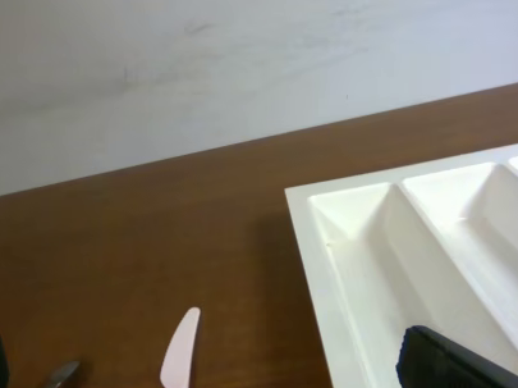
The pale plastic knife seen at (x=174, y=375) would end up on which side, right or left, if the picture were turned through 360°?

left

If this photo were rotated 90 degrees clockwise, would the pale plastic knife seen at (x=174, y=375) be above or below the thin metal utensil seen at (x=60, y=374)?

below

Bucketing x into two bins where bin 0 is the right half, which does the thin metal utensil seen at (x=60, y=374) fall in, column 1 or column 0?

column 1

